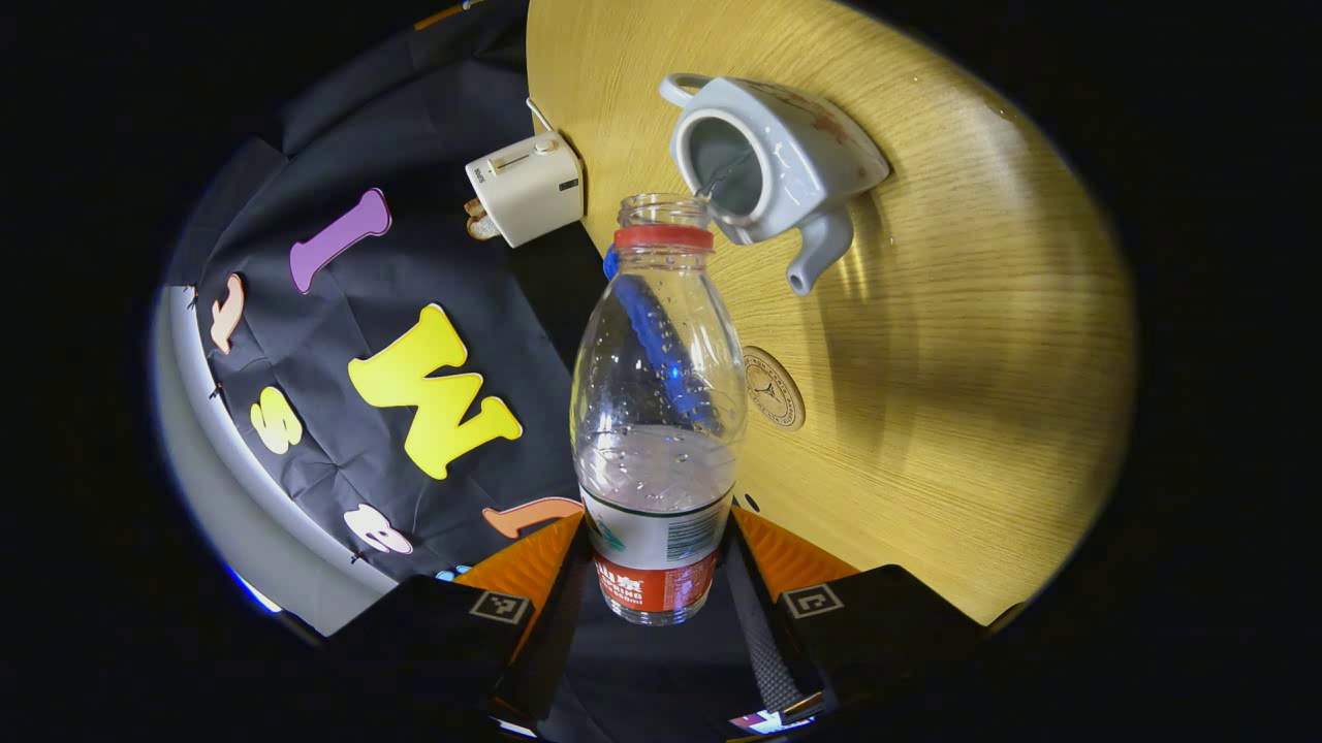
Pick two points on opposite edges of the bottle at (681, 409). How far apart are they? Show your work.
Real size ≈ 5.5 cm
Edge pixels: (571, 409), (746, 409)
Apparent size = 746 − 571 = 175 px
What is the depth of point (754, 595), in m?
0.073
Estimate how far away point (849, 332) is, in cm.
15.8
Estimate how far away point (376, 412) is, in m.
0.547
